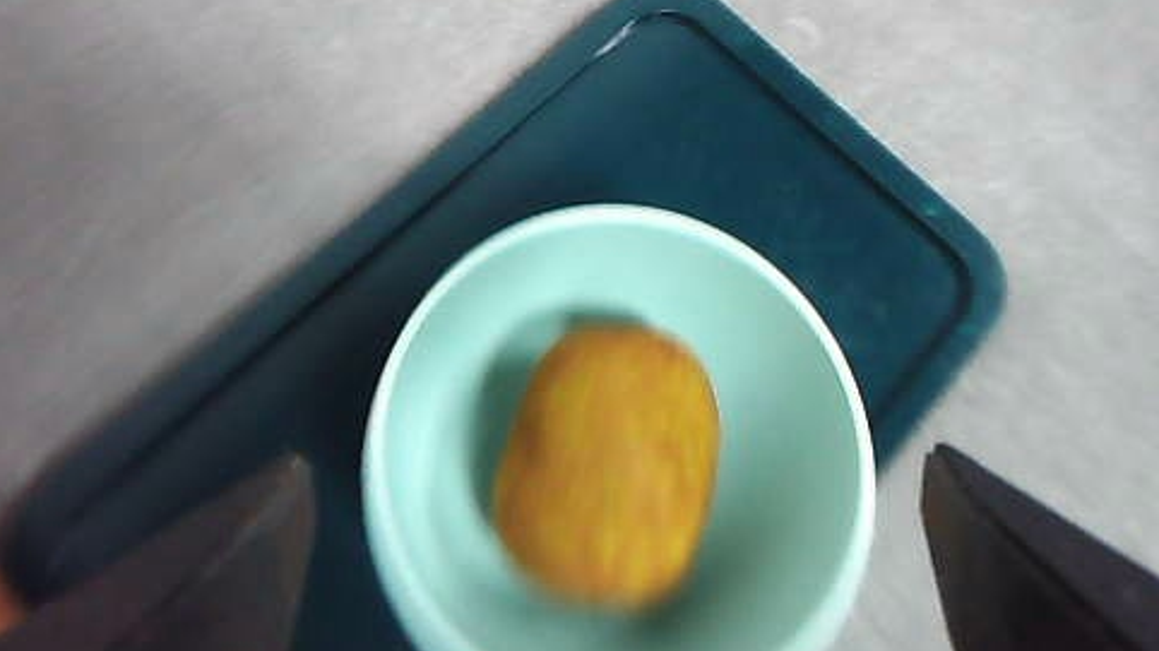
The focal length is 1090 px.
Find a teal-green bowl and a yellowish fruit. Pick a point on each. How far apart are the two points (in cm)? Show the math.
Teal-green bowl: at (785, 536), depth ≈ 28.0 cm
Yellowish fruit: at (607, 464), depth ≈ 26.6 cm
Difference across the image ≈ 5.0 cm
Depth difference = 28.0 - 26.6 = 1.4 cm
Straight-line distance = sqrt(difference across the image^2 + depth difference^2) = sqrt(5.0^2 + 1.4^2) = 5.2 cm
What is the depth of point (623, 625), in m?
0.291
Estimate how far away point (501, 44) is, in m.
0.362
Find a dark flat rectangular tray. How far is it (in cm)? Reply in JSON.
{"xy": [729, 121], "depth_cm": 36.4}
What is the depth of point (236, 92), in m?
0.338
